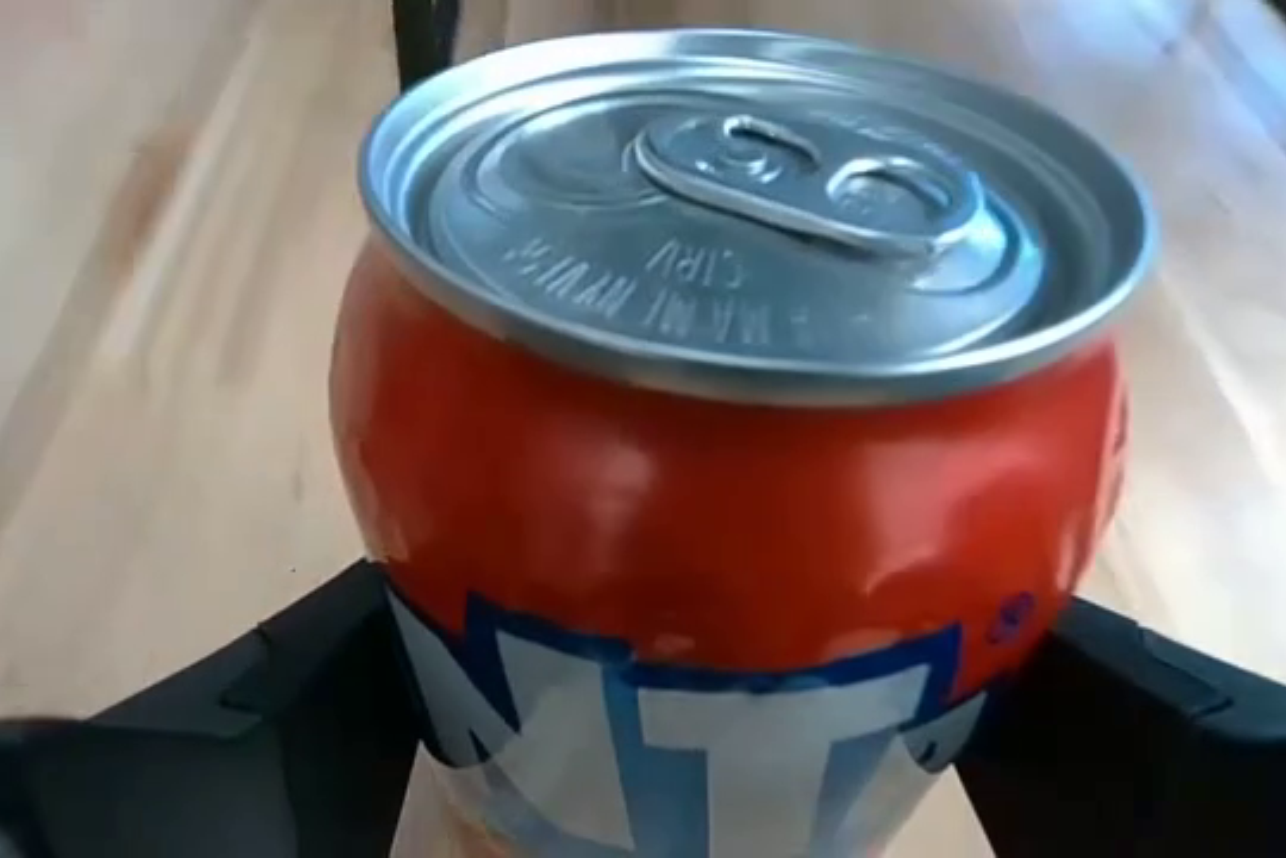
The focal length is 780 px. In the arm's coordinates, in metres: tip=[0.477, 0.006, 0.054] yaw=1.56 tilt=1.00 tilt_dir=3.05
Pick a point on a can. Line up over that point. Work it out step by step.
Can: pixel (729, 384)
Going straight down, the gripper lands at: (690, 561)
Offset right in the picture ≈ -0.009 m (measured parallel to the ground, though from here the point appears right of the landing spot)
Offset up in the picture ≈ -0.016 m (measured parallel to the ground, though from here the point appears above the landing spot)
Picture right, in the arm's axes = (cos(yaw), sin(yaw)) = (cos(1.56), sin(1.56)) = (0.011, 1.000)
Picture up, in the arm's axes = (-sin(yaw), cos(yaw)) = (-1.000, 0.011)
Move = offset right * picture right + offset up * picture up = -0.009 * (0.011, 1.000) + (-0.016) * (-1.000, 0.011) = (0.016, -0.009) m
Target = tip + move = (0.477, 0.006) + (0.016, -0.009) = (0.493, -0.003) m
Length of the move = sqrt(0.016^2 + (-0.009)^2) = 0.018 m
Lined up before the move (within 0.02 m)? 0.018 < 0.02, so yes
